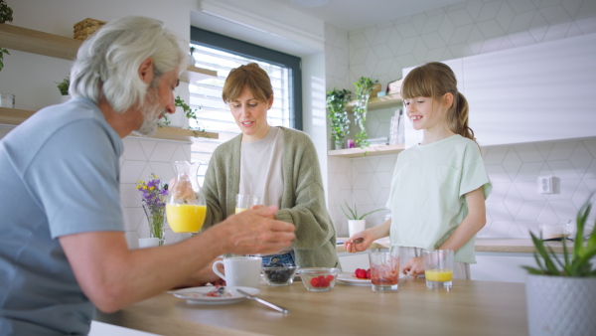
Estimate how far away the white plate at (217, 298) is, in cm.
127.9
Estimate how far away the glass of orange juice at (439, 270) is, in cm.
143.1
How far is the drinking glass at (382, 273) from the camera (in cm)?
138.7
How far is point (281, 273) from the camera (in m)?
1.56
